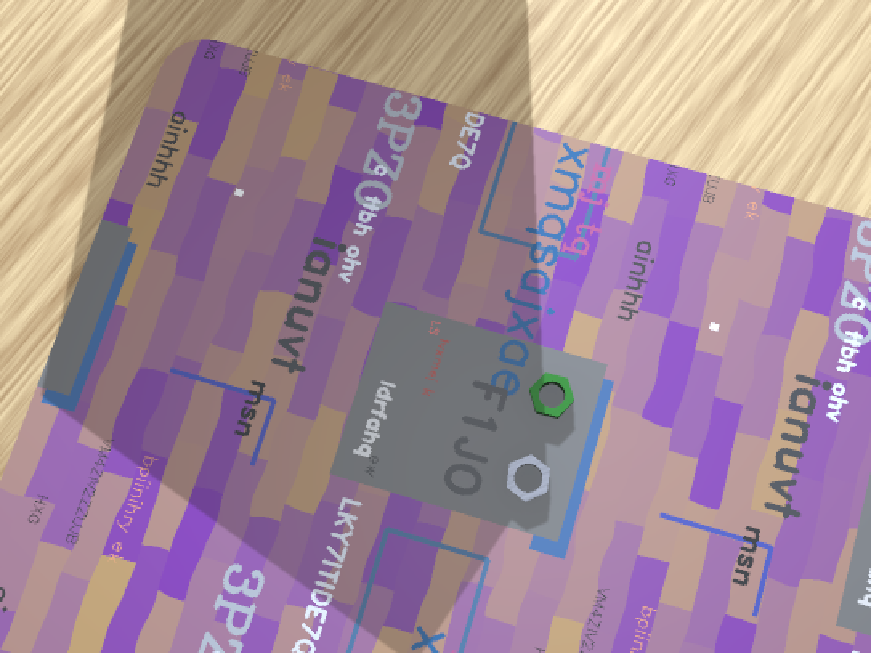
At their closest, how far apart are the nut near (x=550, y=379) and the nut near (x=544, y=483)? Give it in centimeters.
1.4 centimeters
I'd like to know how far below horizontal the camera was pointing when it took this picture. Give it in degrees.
77°
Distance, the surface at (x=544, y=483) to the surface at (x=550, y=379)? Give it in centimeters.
3.3 centimeters
